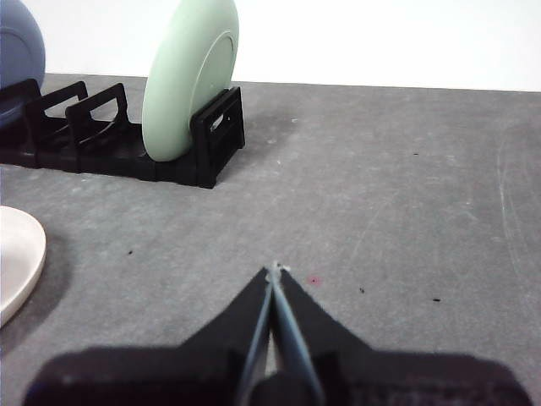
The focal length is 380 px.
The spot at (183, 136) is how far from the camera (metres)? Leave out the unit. 0.389
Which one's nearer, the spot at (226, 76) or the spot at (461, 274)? spot at (461, 274)
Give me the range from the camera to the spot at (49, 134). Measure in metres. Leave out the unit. 0.486
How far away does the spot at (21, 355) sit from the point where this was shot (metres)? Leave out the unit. 0.245
